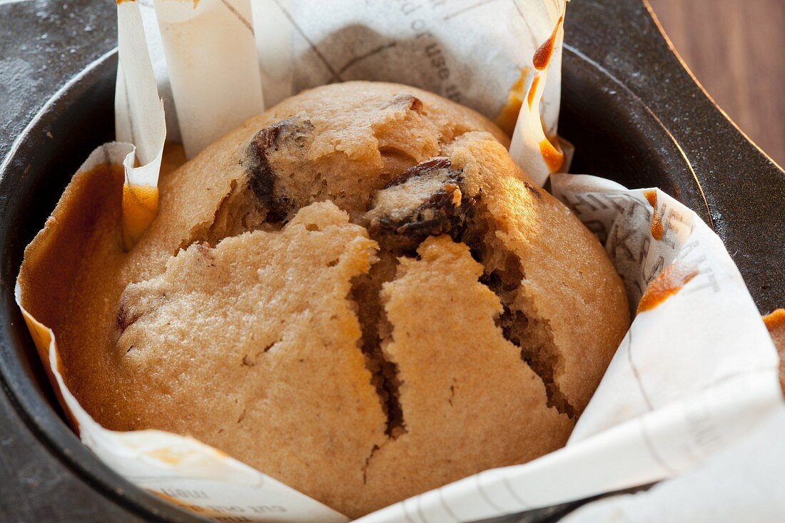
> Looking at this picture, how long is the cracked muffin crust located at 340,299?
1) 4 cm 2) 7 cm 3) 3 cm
2
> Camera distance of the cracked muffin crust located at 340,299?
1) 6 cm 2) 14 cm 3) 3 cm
2
